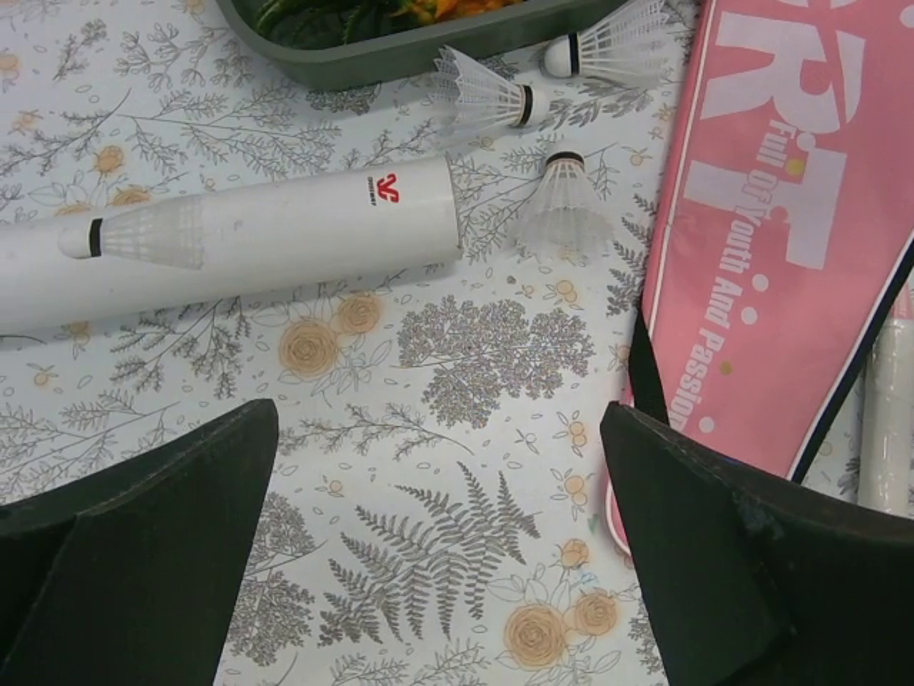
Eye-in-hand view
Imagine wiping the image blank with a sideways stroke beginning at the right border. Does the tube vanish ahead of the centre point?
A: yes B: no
B
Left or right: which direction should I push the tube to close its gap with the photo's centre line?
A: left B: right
B
